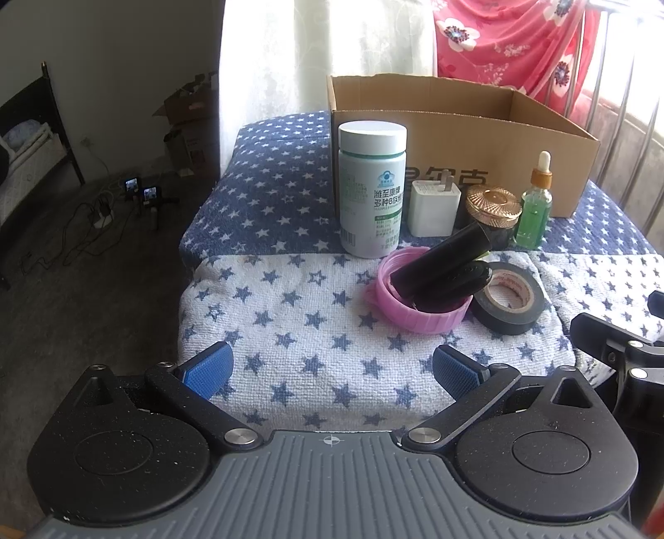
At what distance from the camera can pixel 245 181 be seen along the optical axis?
374 millimetres

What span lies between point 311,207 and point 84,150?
209.0 cm

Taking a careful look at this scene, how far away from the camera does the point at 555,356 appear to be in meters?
0.184

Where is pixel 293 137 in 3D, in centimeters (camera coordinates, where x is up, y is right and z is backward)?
(22.4, -6.5, -47.5)

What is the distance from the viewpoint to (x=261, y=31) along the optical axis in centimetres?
47.6

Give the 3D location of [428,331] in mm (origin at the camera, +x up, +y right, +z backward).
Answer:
(-39, 64, -202)

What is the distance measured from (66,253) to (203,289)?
1404 millimetres

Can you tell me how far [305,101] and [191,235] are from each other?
0.808 m

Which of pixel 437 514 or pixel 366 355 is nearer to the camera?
pixel 437 514

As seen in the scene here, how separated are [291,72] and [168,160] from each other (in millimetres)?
1236

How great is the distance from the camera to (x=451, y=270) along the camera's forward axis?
7.99 inches

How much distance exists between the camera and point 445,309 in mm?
208

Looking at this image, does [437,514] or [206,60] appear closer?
[437,514]

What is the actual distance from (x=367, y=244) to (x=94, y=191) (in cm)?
195.0

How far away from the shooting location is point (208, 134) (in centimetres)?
122.7

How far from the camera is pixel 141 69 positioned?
1.208 metres

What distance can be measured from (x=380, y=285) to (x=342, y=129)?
114mm

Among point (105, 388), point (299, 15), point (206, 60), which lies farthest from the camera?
point (206, 60)

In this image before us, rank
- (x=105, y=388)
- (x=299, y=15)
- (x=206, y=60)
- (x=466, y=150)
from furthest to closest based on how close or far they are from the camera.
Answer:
(x=206, y=60) → (x=299, y=15) → (x=466, y=150) → (x=105, y=388)

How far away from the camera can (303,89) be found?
0.898m

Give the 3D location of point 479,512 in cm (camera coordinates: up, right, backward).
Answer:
(-4.1, 2.5, -3.7)

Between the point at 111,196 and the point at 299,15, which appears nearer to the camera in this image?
the point at 299,15

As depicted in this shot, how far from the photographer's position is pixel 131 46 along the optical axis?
109.2 centimetres
